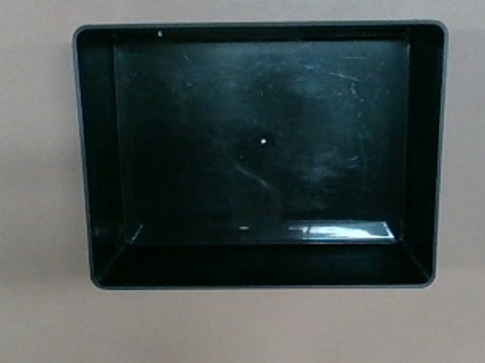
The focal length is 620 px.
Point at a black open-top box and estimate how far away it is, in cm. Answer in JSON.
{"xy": [263, 154], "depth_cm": 64.7}
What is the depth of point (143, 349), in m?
0.699
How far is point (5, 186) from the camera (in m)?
0.661
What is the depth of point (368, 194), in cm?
65.3
